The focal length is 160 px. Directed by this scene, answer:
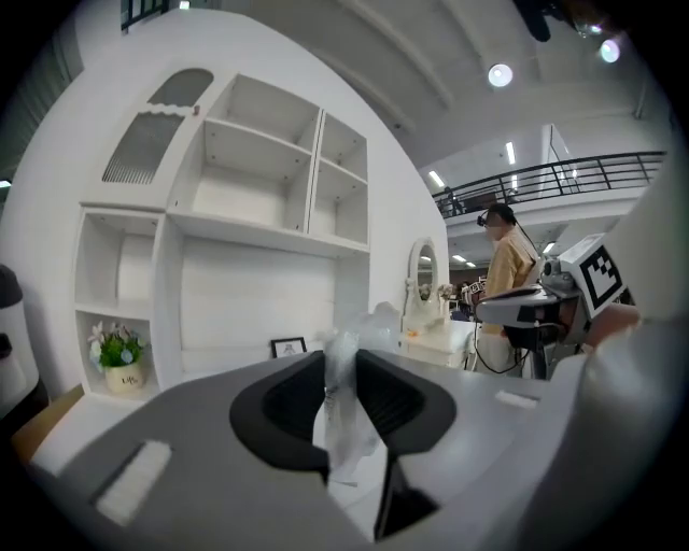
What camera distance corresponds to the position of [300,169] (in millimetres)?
576

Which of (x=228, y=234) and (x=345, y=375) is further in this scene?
(x=228, y=234)

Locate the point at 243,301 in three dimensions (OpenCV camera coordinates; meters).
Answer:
(-0.390, 0.113, 0.583)

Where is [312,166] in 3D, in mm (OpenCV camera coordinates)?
(-105, -386, 515)

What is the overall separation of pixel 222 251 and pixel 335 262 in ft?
1.756

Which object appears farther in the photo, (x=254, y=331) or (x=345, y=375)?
(x=254, y=331)

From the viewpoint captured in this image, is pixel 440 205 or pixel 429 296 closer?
pixel 429 296

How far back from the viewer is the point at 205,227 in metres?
0.388

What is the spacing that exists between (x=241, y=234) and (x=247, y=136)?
13.17 inches

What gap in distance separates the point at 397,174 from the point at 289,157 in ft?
3.962

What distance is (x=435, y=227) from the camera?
1851 millimetres

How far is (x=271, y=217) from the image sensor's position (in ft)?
2.155

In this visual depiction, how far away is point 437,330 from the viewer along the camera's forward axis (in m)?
1.228

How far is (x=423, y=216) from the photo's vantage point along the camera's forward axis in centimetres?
162.4

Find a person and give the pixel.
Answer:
[506,259]

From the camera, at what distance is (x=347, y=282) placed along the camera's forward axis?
77.6 cm

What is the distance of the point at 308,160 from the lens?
0.525m

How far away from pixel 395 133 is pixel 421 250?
483.1cm
